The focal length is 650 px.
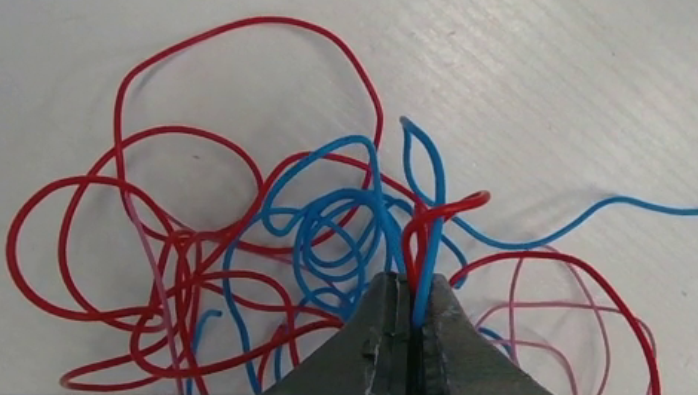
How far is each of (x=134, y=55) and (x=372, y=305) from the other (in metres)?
0.130

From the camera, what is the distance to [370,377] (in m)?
0.085

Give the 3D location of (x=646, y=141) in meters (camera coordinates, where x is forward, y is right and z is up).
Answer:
(0.203, 0.098, 0.019)

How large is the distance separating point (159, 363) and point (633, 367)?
16.2 cm

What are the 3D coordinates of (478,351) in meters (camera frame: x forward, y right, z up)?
(0.093, 0.019, -0.023)

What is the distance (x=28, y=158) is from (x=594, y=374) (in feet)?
0.656

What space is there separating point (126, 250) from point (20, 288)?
36 millimetres

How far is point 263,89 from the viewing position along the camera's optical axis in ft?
0.676

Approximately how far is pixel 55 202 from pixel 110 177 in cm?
2.0

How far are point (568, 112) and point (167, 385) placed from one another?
0.160 metres

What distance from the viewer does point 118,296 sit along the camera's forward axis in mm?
219

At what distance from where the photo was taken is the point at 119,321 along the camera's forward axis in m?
0.219

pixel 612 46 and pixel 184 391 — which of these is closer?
pixel 612 46

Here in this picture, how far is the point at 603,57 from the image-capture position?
0.199m

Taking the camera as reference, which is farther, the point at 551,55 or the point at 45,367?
the point at 45,367

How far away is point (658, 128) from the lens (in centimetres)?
20.2

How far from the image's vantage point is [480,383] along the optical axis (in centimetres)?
8.1

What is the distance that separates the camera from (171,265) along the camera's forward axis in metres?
0.213

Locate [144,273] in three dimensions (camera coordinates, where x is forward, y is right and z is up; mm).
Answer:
(217, -66, -25)

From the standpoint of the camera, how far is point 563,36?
7.83 inches
